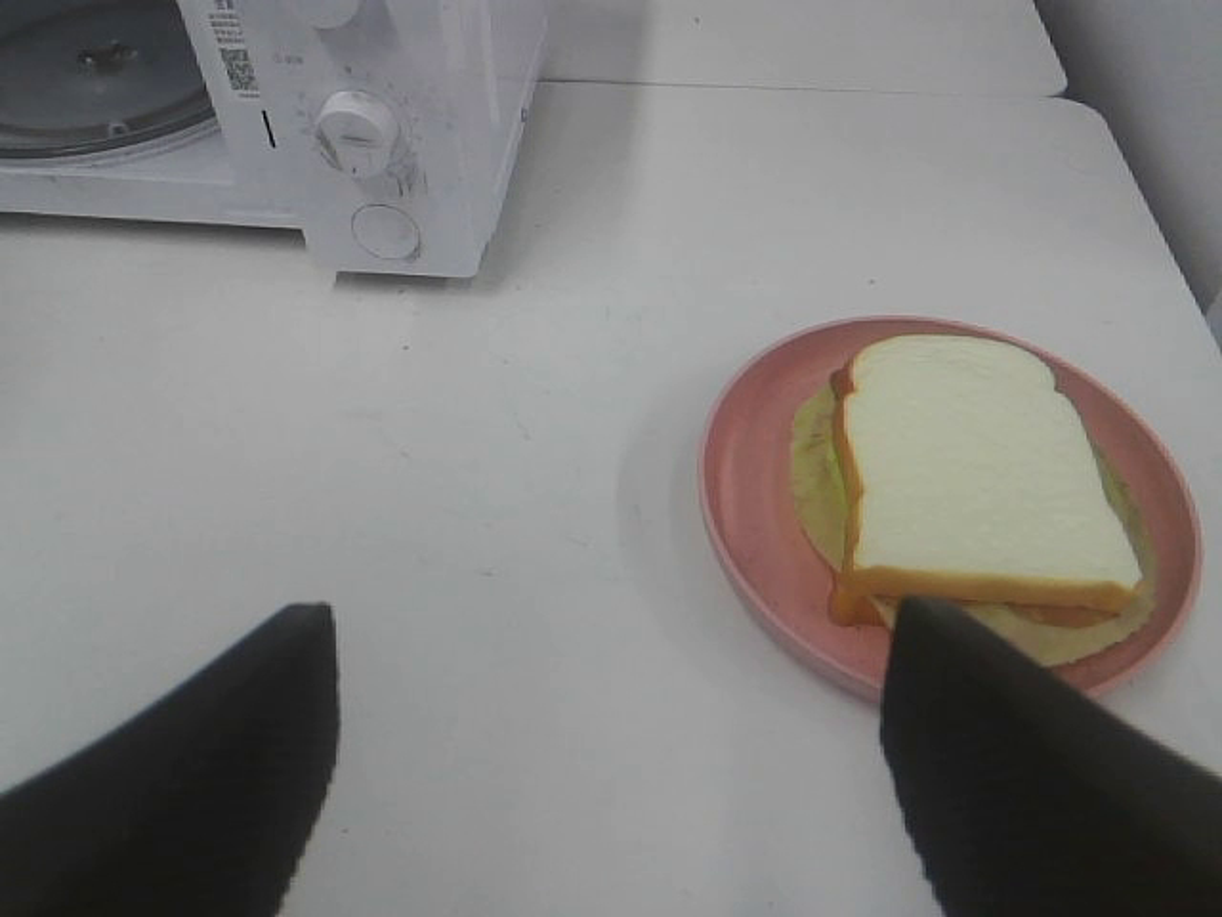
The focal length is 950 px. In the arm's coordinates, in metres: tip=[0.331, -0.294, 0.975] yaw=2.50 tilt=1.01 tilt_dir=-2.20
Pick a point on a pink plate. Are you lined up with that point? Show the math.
Pink plate: at (745, 480)
Where the gripper would land, going straight down: below the picture
Error right in the picture ≈ 0.066 m
Error up in the picture ≈ 0.197 m
Picture right, in the arm's axes = (cos(yaw), sin(yaw)) = (cos(2.50), sin(2.50)) = (-0.801, 0.598)
Picture up, in the arm's axes = (-sin(yaw), cos(yaw)) = (-0.598, -0.801)
Move = error right × picture right + error up × picture up = 0.066 × (-0.801, 0.598) + 0.197 × (-0.598, -0.801) = (-0.171, -0.118) m
Target = tip + move = (0.331, -0.294) + (-0.171, -0.118) = (0.160, -0.412) m
Length of the move = √((-0.171)² + (-0.118)²) = 0.208 m
Lined up (within 0.02 m)? 0.208 ≥ 0.02, so no
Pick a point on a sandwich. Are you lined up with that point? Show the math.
Sandwich: at (982, 469)
Where the gripper would land, going straight down: below the picture
Error right in the picture ≈ 0.154 m
Error up in the picture ≈ 0.171 m
Picture right, in the arm's axes = (cos(yaw), sin(yaw)) = (cos(2.50), sin(2.50)) = (-0.801, 0.598)
Picture up, in the arm's axes = (-sin(yaw), cos(yaw)) = (-0.598, -0.801)
Move = error right × picture right + error up × picture up = 0.154 × (-0.801, 0.598) + 0.171 × (-0.598, -0.801) = (-0.226, -0.045) m
Target = tip + move = (0.331, -0.294) + (-0.226, -0.045) = (0.105, -0.339) m
Length of the move = √((-0.226)² + (-0.045)²) = 0.230 m
Lined up (within 0.02 m)? 0.230 ≥ 0.02, so no
